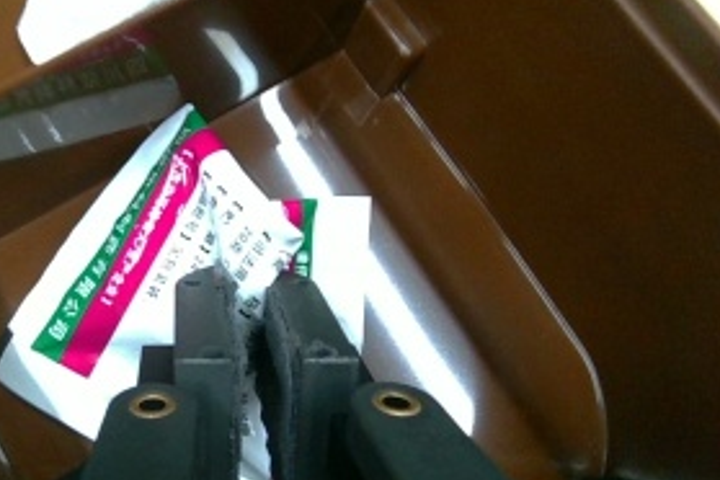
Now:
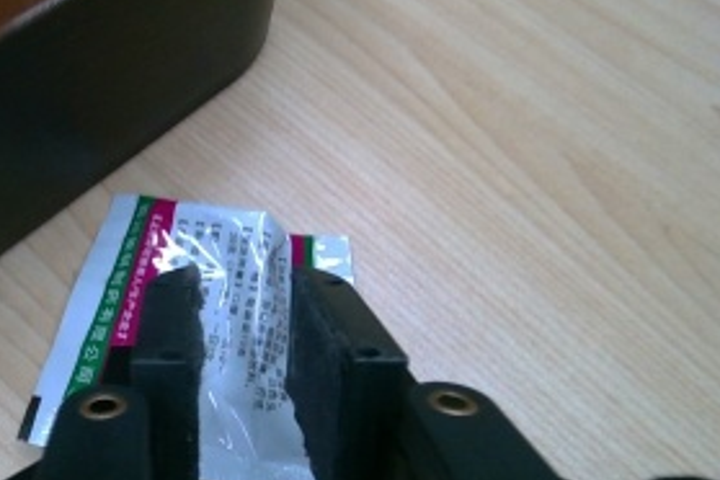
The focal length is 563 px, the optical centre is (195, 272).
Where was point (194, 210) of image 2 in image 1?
moved
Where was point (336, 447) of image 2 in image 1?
on the gripper
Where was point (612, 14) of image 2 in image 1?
out of view
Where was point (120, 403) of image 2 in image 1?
on the gripper
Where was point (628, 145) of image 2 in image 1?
out of view
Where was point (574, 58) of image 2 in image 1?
out of view
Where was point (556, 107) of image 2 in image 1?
out of view
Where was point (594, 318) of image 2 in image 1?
out of view
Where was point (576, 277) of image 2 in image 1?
out of view
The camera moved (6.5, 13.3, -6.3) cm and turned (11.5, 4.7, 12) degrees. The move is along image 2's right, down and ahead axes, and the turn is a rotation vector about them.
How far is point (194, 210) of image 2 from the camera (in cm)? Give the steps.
Match in image 1: it moved, so can't triangulate
Estimated depth ≈ 14.3 cm
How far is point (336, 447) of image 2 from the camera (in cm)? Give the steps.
Match in image 1: it moves with the camera, so can't triangulate
Estimated depth ≈ 7.7 cm
